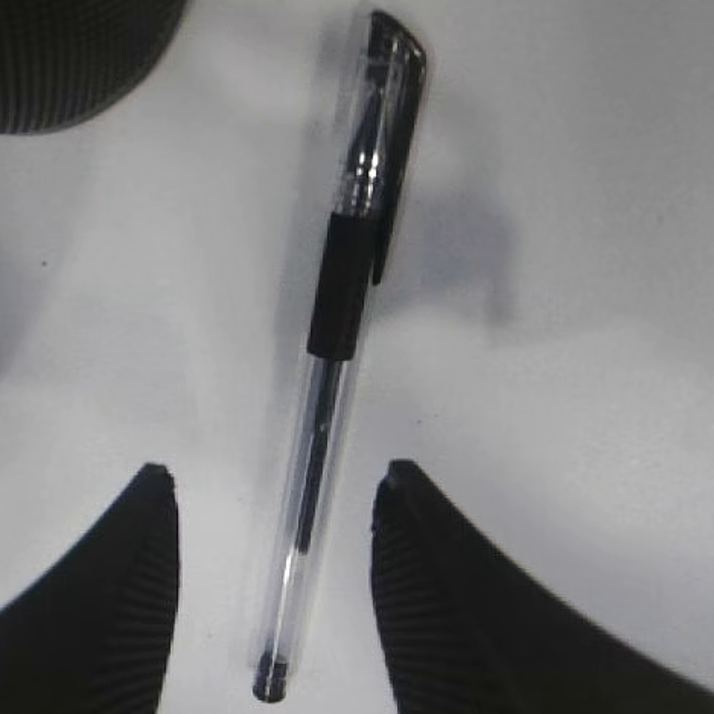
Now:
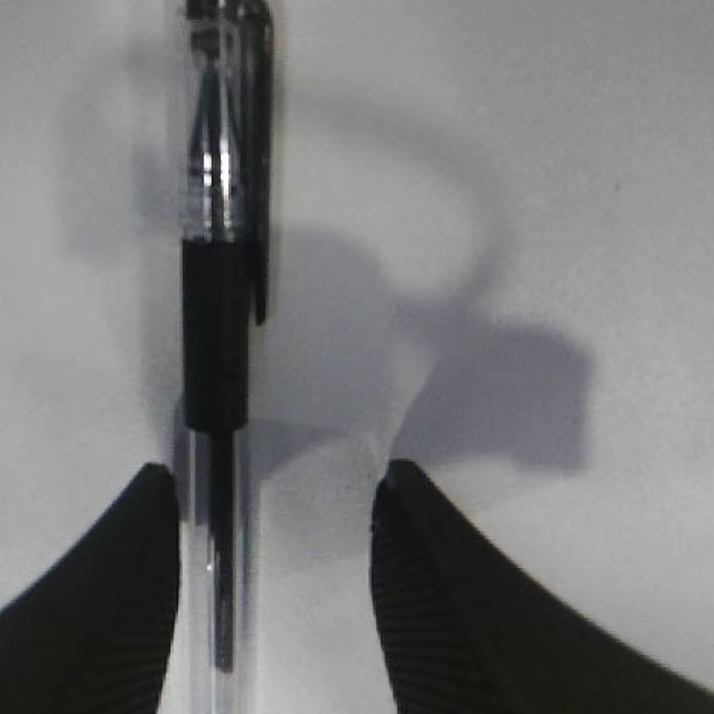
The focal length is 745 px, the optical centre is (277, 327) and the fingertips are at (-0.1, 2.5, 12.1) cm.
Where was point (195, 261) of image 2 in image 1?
[338, 230]
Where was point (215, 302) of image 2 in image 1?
[348, 262]
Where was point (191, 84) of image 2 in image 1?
[361, 101]
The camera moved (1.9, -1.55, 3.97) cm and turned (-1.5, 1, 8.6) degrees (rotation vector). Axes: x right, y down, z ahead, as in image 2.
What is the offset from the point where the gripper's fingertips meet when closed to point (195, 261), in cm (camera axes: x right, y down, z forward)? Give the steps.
In image 1: (338, 230)
Lens distortion: small
Corrected for the turn = (338, 230) rotated by (1.5, -1, -8.6) degrees = (308, 203)
Shift in x = 308 − 195 = 113 px
Pixels from centre = 308 − 277 = 31 px
Depth = (focal length × move right − pixels from centre × move ahead) ÷ shift = (745 × 1.9 − 31 × 3.97) ÷ 113 = (1415.5 − 123.07) ÷ 113 = 1292.43 ÷ 113 = 11.4 cm
Right of the camera = (x − centre x) × depth ÷ focal length = (195 − 277) × 11.4 ÷ 745 = -1.3 cm
Down from the camera = (y − centre y) × depth ÷ focal length = (261 − 327) × 11.4 ÷ 745 = -1.0 cm
From the fingertips = (right, down, depth) − fingertips = (-1.3, -1.0, 11.4) − (-0.1, 2.5, 12.1) = (-1.2, -3.5, -0.7) cm
If I closed now, would that point be between the fingertips? no
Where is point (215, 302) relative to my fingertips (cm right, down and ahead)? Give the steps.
In image 1: (348, 262)
Lens distortion: small
Corrected for the turn = (348, 262) rotated by (1.5, -1, -8.6) degrees = (323, 234)
Shift in x = 323 − 215 = 108 px
Pixels from centre = 323 − 277 = 46 px
Depth = (focal length × move right − pixels from centre × move ahead) ÷ shift = (745 × 1.9 − 46 × 3.97) ÷ 108 = (1415.5 − 182.62) ÷ 108 = 1232.88 ÷ 108 = 11.4 cm
Right of the camera = (x − centre x) × depth ÷ focal length = (215 − 277) × 11.4 ÷ 745 = -0.9 cm
Down from the camera = (y − centre y) × depth ÷ focal length = (302 − 327) × 11.4 ÷ 745 = -0.4 cm
From the fingertips = (right, down, depth) − fingertips = (-0.9, -0.4, 11.4) − (-0.1, 2.5, 12.1) = (-0.8, -2.9, -0.7) cm
If I closed now, would that point be between the fingertips? no
